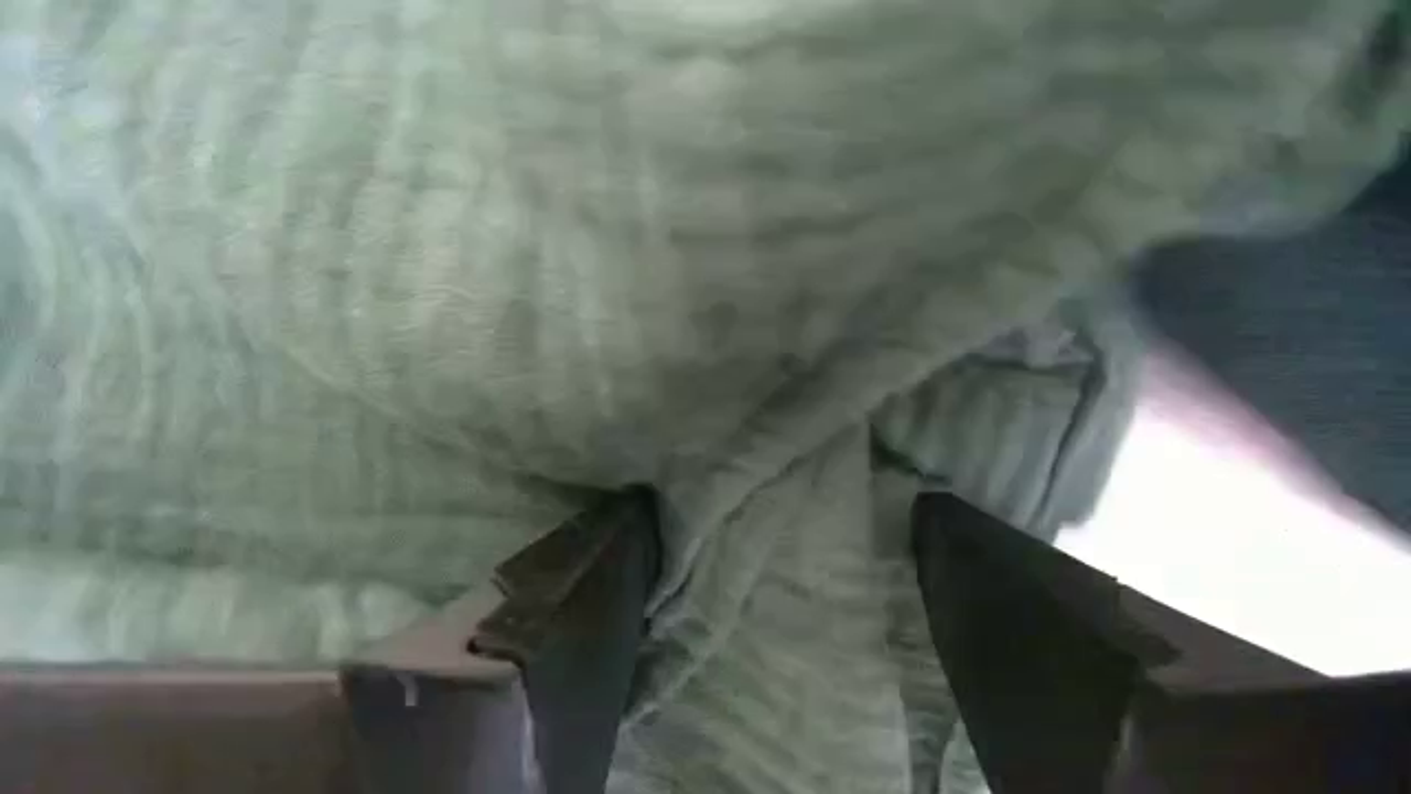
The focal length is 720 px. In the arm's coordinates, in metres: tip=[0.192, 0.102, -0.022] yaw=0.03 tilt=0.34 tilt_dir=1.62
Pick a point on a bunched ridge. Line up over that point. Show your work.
Bunched ridge: pixel (741, 466)
Going straight down, the gripper lands at: (775, 522)
Gap right in the image ≈ -0.006 m
Gap up in the image ≈ 0.009 m
Image right, in the arm's axes = (cos(yaw), sin(yaw)) = (cos(0.03), sin(0.03)) = (1.000, 0.030)
Image up, in the arm's axes = (-sin(yaw), cos(yaw)) = (-0.030, 1.000)
Move = gap right × image right + gap up × image up = -0.006 × (1.000, 0.030) + 0.009 × (-0.030, 1.000) = (-0.006, 0.009) m
Target = tip + move = (0.192, 0.102) + (-0.006, 0.009) = (0.186, 0.111) m
Length of the move = √((-0.006)² + 0.009²) = 0.011 m
Lined up to begin with (within 0.02 m)? 0.011 < 0.02, so yes
